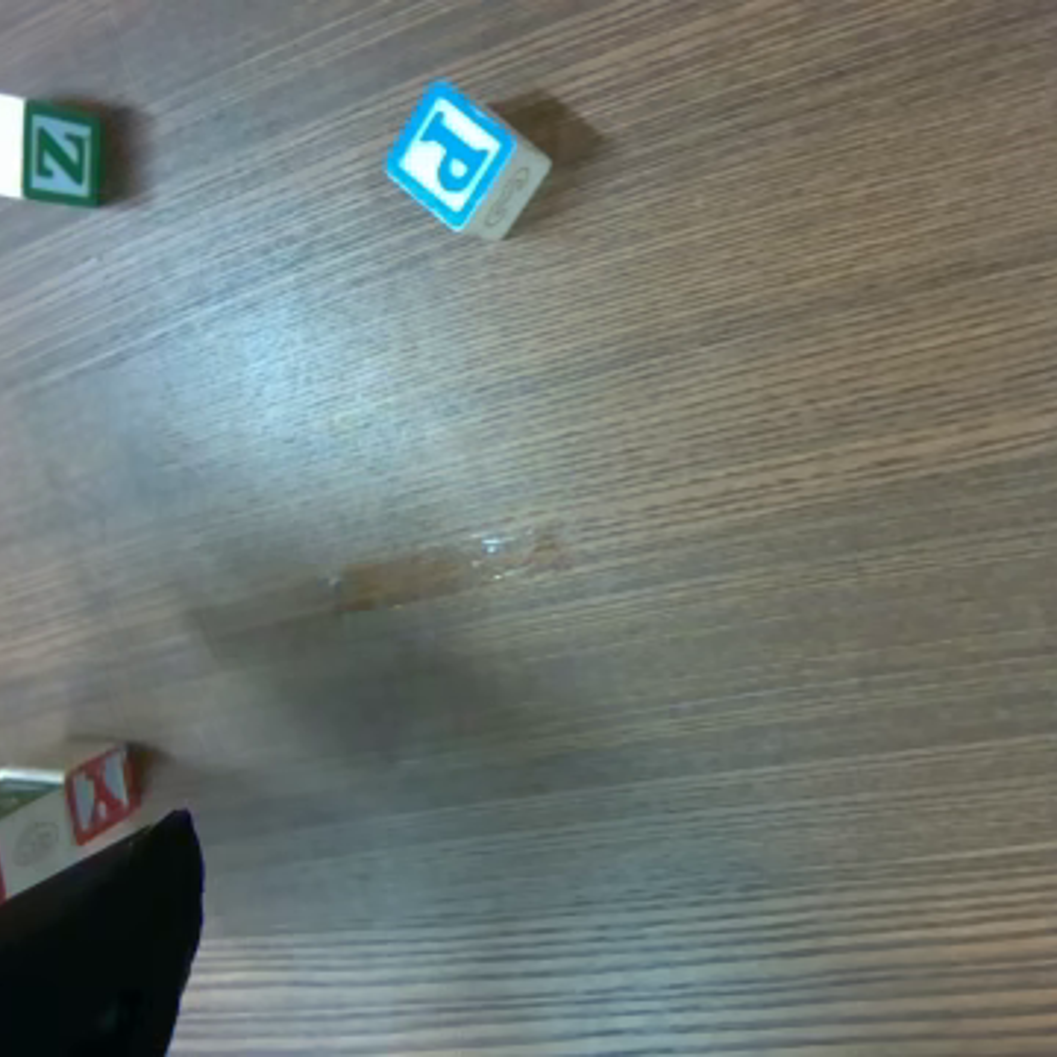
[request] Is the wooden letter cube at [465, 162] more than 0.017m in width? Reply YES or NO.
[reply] YES
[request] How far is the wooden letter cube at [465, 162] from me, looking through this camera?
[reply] 25.8cm
